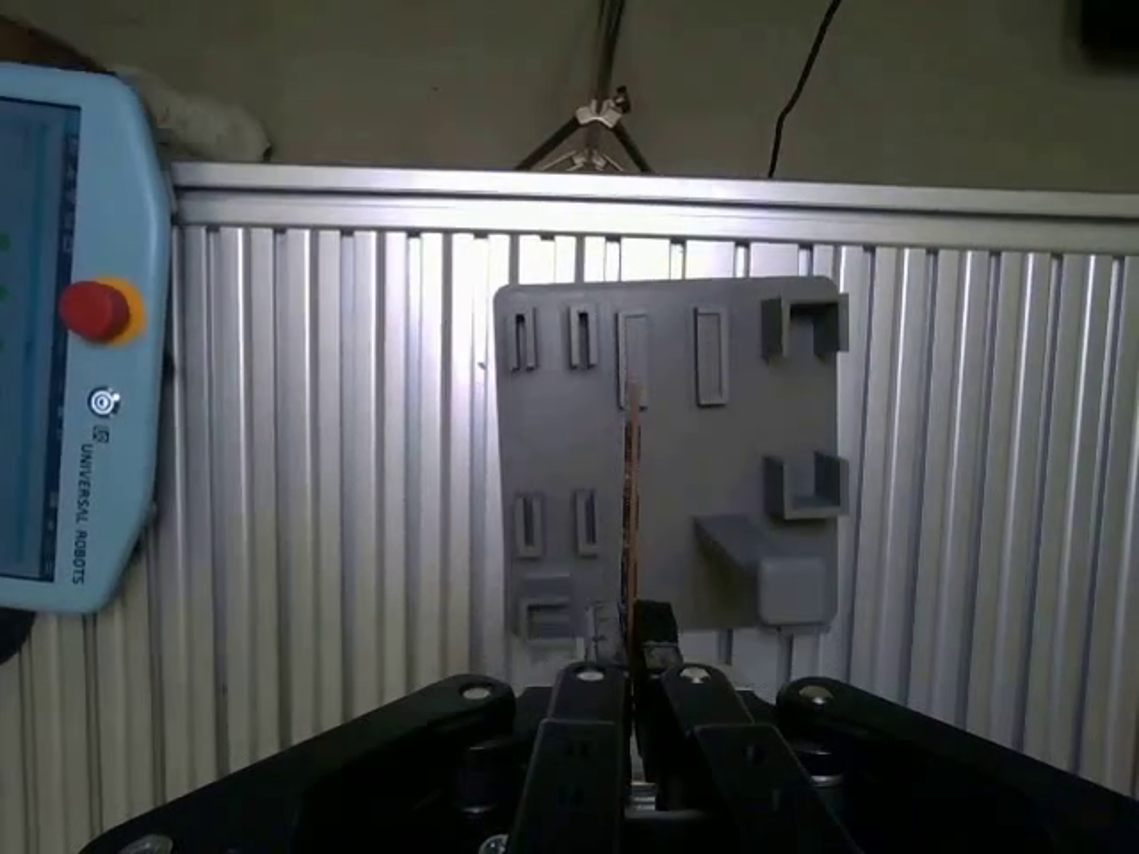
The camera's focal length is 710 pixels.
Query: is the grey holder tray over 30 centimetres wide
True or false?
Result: False
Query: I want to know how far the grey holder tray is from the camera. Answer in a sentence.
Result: In camera coordinates, the grey holder tray has a depth of 42.9 centimetres.
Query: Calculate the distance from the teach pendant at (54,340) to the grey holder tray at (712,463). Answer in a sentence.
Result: As the crow flies, the teach pendant to the grey holder tray is 37.7 centimetres.
